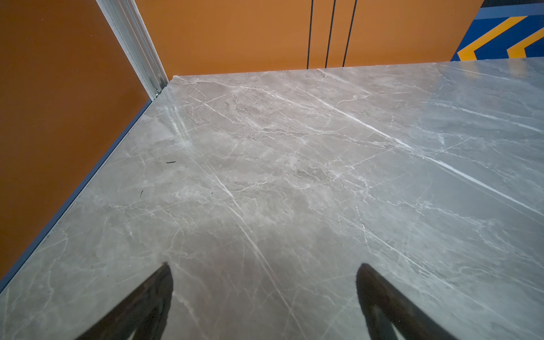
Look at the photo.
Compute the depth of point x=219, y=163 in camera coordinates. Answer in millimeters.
About 240 millimeters.
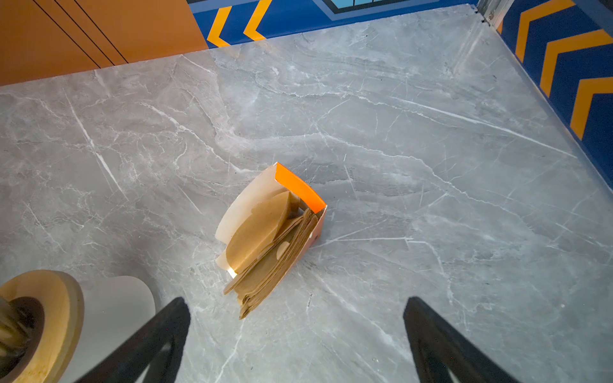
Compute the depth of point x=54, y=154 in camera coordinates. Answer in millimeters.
About 389 millimeters.
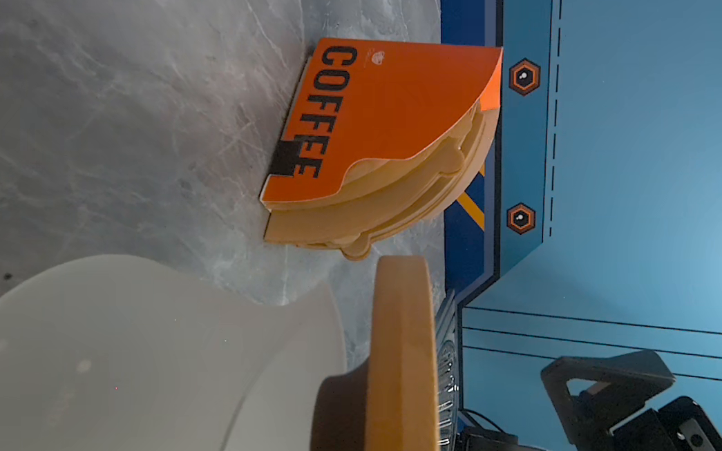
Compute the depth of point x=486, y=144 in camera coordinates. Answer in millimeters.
About 305 millimeters.
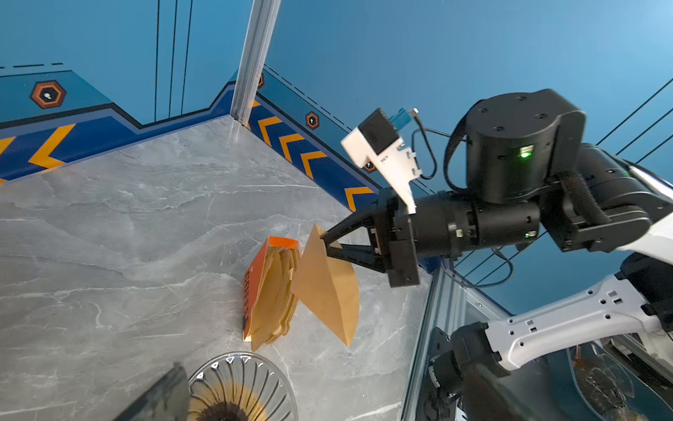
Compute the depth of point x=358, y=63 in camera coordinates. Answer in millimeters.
About 694 millimeters.
